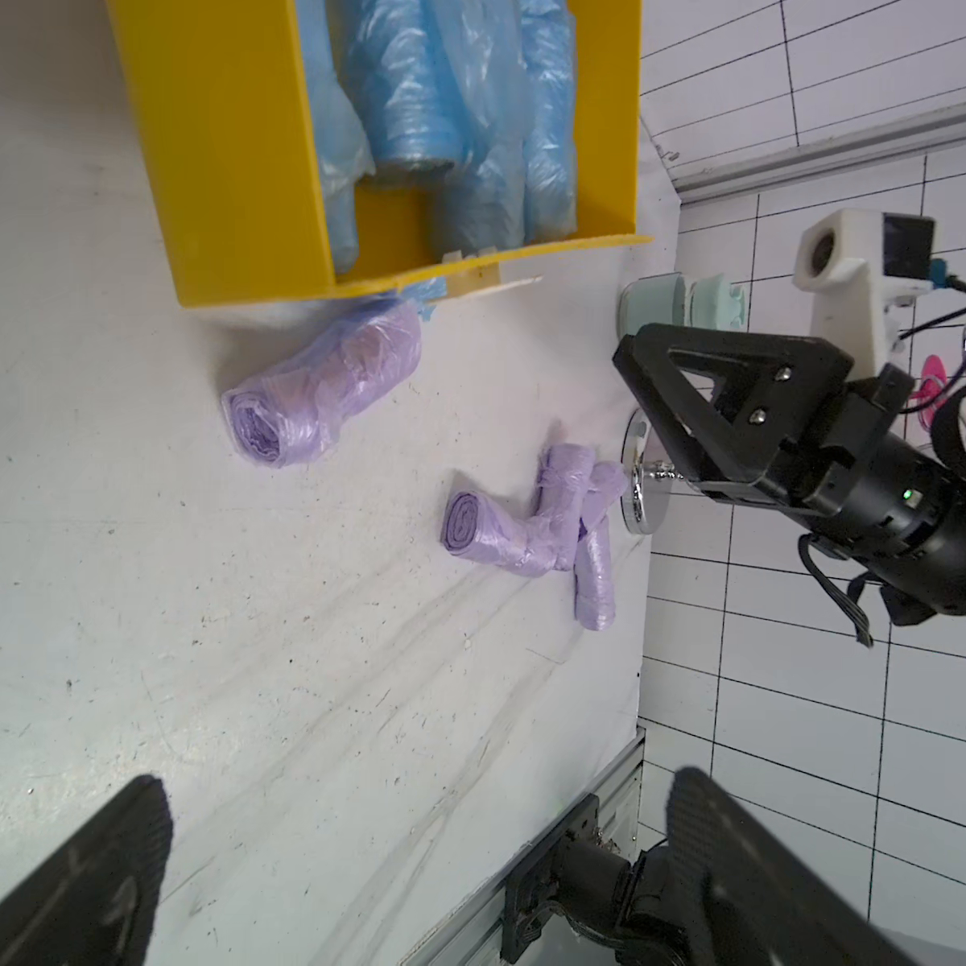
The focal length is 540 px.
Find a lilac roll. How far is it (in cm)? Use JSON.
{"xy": [290, 407], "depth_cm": 21.3}
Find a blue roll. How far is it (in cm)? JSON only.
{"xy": [397, 78], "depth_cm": 14.9}
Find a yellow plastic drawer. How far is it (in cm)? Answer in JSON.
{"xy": [209, 55], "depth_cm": 10.2}
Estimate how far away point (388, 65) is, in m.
0.148
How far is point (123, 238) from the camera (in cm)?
19.2
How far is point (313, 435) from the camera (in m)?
0.223
